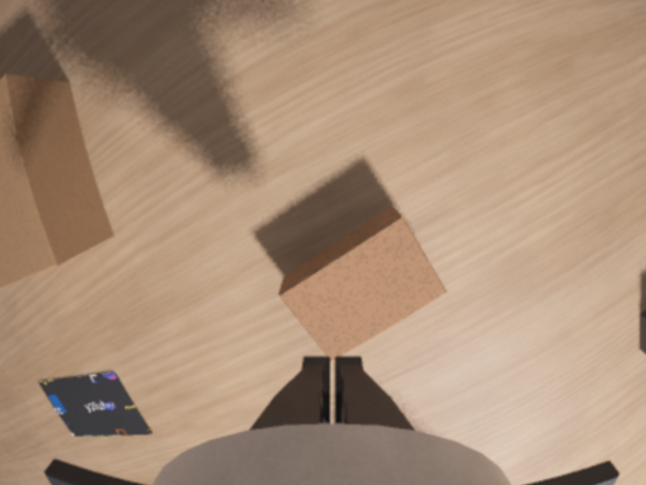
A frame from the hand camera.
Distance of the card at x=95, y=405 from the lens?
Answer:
Maybe 8.1 inches.
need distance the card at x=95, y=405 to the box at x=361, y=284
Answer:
About 8.1 inches, straight-line.
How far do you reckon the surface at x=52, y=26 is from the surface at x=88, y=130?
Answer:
Just about 2.8 inches.
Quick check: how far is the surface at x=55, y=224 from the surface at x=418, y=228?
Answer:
Roughly 6.5 inches.
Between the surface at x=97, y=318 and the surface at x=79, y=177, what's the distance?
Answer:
Looks like 3.3 inches.
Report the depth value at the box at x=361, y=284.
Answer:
Approximately 6.0 inches.
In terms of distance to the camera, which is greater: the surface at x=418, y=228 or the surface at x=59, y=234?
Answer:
Probably the surface at x=418, y=228.
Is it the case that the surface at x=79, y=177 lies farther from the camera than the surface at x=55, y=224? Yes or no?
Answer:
Yes.
